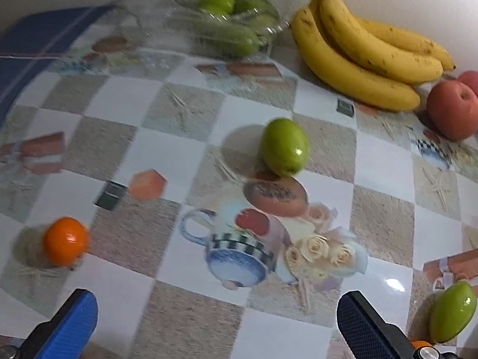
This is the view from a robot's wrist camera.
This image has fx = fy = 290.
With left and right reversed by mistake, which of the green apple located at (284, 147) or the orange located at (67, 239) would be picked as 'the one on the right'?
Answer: the orange
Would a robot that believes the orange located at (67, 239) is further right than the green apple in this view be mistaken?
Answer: yes
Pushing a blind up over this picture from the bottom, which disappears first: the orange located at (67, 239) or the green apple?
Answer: the orange
